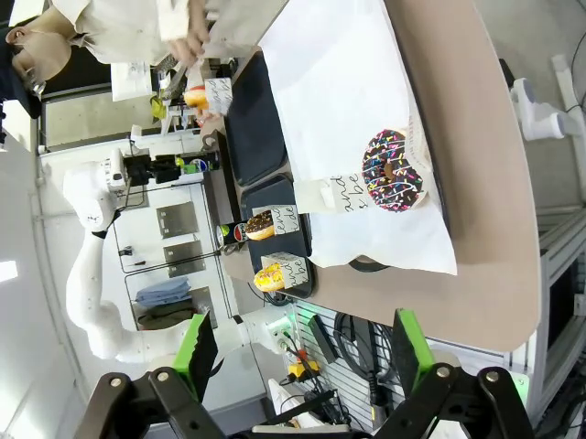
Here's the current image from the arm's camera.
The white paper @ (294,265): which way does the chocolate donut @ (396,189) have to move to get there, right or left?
Left
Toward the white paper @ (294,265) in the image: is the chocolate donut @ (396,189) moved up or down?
Down
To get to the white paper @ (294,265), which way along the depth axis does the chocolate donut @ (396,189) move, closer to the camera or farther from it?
Farther
